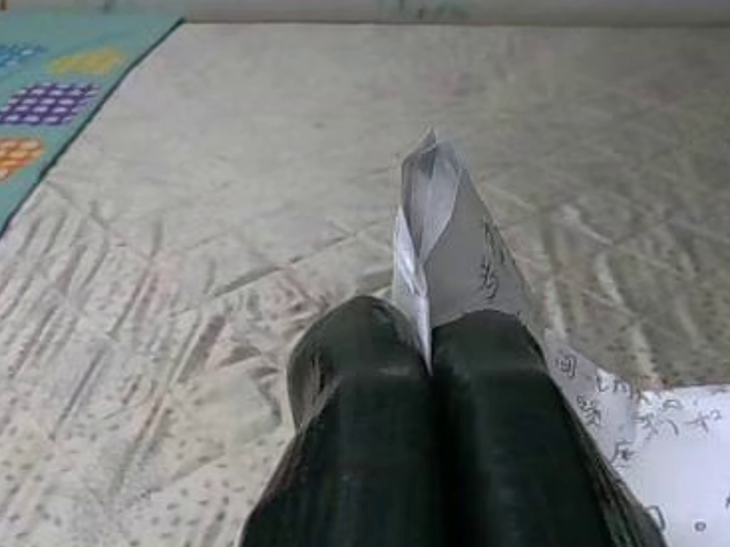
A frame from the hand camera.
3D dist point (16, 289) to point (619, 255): 604 mm
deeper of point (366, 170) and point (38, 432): Point (366, 170)
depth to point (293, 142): 1040 mm
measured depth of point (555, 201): 906 mm
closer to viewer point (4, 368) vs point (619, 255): Point (4, 368)
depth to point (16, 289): 793 mm
